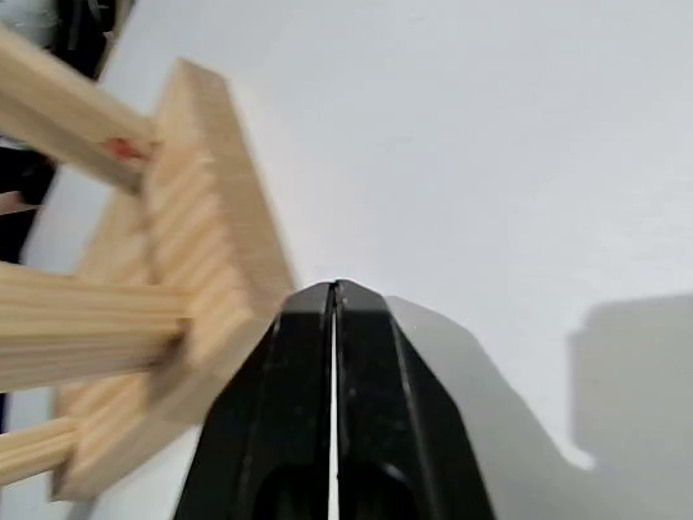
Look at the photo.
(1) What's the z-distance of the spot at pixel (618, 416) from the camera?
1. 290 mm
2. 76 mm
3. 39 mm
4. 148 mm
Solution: 2
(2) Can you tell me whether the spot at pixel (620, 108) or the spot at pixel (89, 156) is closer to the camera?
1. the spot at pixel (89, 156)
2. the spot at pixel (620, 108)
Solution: 2
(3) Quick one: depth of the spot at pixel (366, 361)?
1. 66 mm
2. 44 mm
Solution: 1
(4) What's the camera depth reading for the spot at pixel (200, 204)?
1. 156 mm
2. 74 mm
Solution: 1
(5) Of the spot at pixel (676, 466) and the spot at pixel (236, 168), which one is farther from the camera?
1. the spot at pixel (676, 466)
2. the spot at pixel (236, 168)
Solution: 2
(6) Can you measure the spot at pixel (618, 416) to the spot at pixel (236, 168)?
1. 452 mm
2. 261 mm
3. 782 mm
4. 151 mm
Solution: 4
